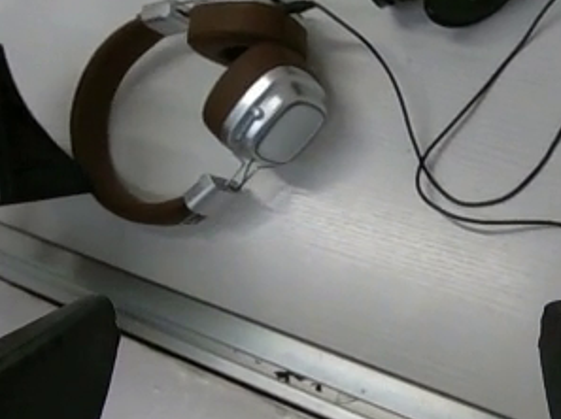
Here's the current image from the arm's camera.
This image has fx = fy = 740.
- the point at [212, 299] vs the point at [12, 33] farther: The point at [12, 33].
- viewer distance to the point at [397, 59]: 492 mm.
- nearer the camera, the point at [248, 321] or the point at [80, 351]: The point at [80, 351].
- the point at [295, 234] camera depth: 495 mm.
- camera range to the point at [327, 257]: 481 mm.
